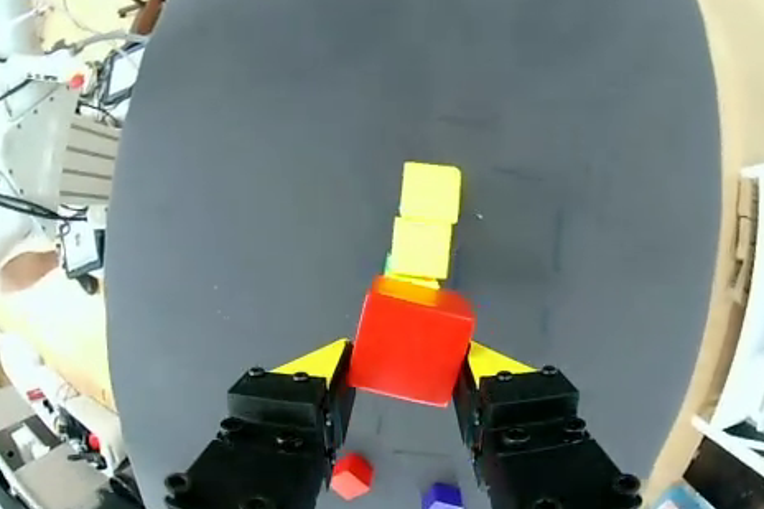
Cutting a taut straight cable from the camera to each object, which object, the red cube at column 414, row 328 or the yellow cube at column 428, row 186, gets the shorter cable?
The red cube

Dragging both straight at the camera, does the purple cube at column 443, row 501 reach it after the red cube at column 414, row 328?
Yes

